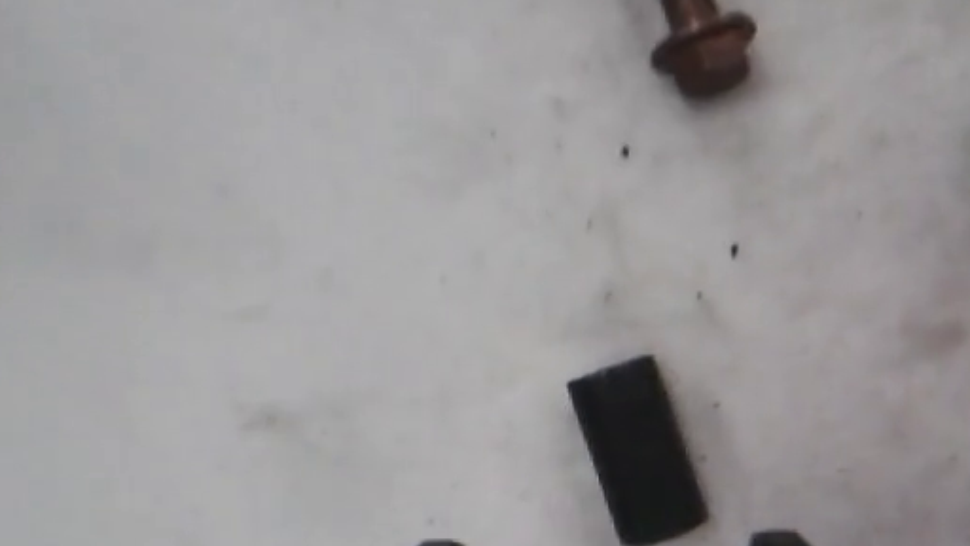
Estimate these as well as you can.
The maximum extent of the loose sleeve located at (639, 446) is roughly 3.3 cm.
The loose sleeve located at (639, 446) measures 1.7 cm across.
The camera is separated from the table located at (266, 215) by 19.5 cm.
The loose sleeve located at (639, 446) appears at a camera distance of 17.1 cm.
